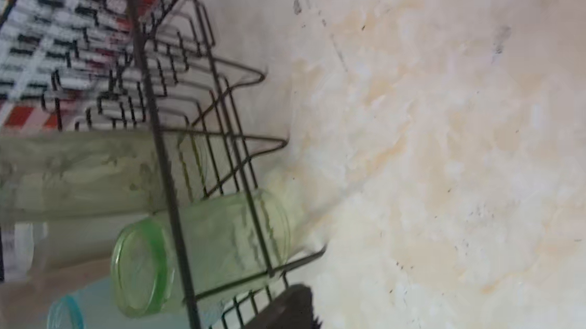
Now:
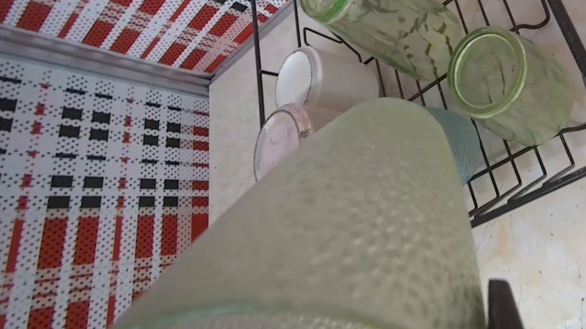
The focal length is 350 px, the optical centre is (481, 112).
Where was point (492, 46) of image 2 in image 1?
[144, 246]
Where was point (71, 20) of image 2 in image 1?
out of view
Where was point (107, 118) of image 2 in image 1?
out of view
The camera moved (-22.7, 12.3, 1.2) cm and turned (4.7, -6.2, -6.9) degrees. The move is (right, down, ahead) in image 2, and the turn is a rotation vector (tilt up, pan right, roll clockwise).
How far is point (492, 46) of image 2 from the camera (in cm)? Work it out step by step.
Same point in image 1: (144, 246)
Lens distortion: small, but non-square pixels can throw off triangulation
Depth by eye ≈ 24.7 cm
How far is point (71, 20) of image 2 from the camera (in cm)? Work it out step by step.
Same point in image 1: out of view, so can't triangulate
Depth by eye ≈ 55.5 cm
